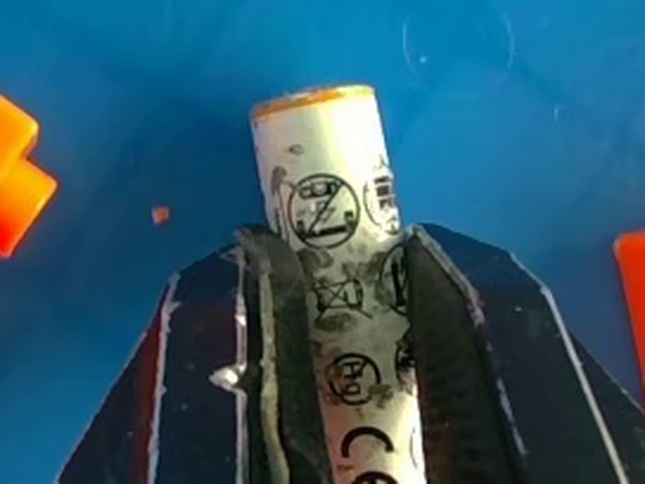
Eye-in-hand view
Give an estimate of the distance between point x=411, y=195 and point x=171, y=399. In centimetres, please. Point x=411, y=195 and point x=171, y=399 are 5.5 cm apart.
depth from camera for point x=411, y=195
In centimetres, please. The distance from the camera to point x=411, y=195 is 11.5 cm.
Calculate the distance from point x=594, y=416 to point x=565, y=124. In centimetres, please. The estimated distance from point x=565, y=124 to point x=594, y=416 is 5.9 cm.
the camera and point x=171, y=399 less than 3.4 cm apart? (Y/N) N
What's the depth to point x=594, y=416, in centimetres? From where the picture was taken, point x=594, y=416 is about 7.0 cm away.
Tell me which of point x=224, y=357 and point x=565, y=124 sits nearer to the lens. Between point x=224, y=357 and point x=565, y=124, the one more in the foreground is point x=224, y=357.
What is the distance between the camera and point x=565, y=67, in centimetres? In this image, the depth of point x=565, y=67 is roughly 12.1 cm.
What's the distance to point x=610, y=406 from the camera position, in centimetres? Point x=610, y=406 appears at a camera distance of 7.1 cm.
